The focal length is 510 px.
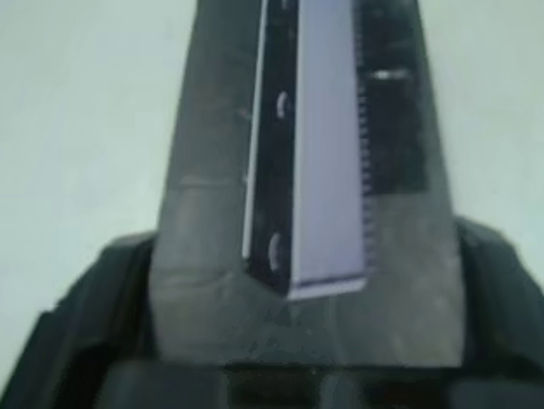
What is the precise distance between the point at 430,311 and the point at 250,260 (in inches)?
1.27

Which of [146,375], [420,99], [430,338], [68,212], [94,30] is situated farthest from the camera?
[94,30]

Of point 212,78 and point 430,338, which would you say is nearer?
point 430,338

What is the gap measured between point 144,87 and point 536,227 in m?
0.13

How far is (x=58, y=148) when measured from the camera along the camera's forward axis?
0.17m

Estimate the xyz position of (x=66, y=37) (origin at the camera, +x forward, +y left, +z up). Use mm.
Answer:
(194, 71, 58)

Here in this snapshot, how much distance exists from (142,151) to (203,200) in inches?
2.86

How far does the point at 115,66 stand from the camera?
0.18 m

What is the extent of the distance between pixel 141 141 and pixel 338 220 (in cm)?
9.3

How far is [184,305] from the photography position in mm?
87

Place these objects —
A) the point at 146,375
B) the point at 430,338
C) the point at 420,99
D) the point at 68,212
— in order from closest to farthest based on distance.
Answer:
1. the point at 146,375
2. the point at 430,338
3. the point at 420,99
4. the point at 68,212

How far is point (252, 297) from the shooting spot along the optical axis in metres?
0.09

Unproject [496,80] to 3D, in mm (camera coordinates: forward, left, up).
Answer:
(166, -71, 39)

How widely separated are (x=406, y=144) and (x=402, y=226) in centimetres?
1.9

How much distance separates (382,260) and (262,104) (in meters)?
0.04

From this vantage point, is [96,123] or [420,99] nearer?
[420,99]

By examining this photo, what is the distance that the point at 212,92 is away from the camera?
11.4 cm

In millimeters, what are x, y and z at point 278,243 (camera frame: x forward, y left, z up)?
(92, -1, -7)

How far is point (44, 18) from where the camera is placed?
0.20 metres

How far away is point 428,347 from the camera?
79mm

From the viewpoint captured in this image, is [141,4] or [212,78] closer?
[212,78]

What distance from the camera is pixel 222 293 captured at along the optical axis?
0.287ft

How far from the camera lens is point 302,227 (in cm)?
9.3
